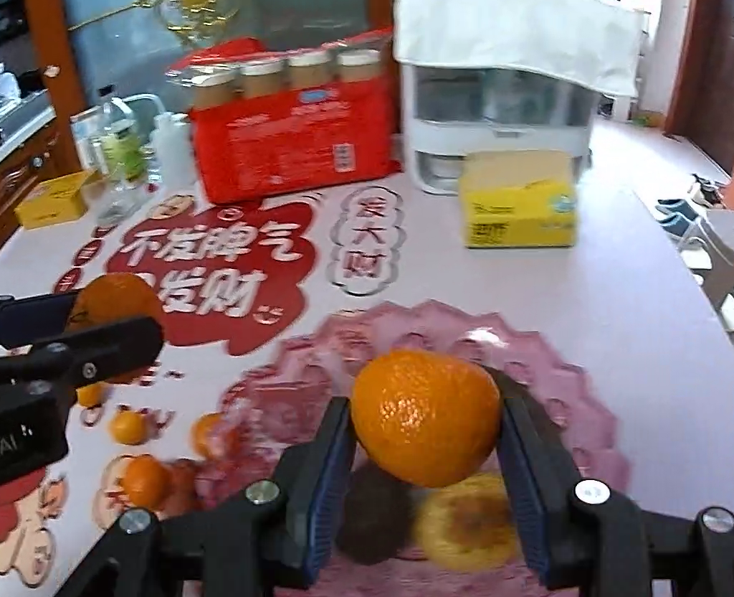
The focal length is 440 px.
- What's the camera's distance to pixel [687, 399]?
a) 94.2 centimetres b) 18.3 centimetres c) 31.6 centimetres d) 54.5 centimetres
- c) 31.6 centimetres
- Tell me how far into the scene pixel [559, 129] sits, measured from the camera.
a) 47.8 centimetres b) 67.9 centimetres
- a) 47.8 centimetres
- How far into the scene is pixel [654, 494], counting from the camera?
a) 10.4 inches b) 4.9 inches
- a) 10.4 inches
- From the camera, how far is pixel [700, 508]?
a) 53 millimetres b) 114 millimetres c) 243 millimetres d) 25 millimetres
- c) 243 millimetres
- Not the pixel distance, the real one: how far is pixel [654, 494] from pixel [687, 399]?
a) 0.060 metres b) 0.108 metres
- b) 0.108 metres
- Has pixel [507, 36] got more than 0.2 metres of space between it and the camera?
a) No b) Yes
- b) Yes
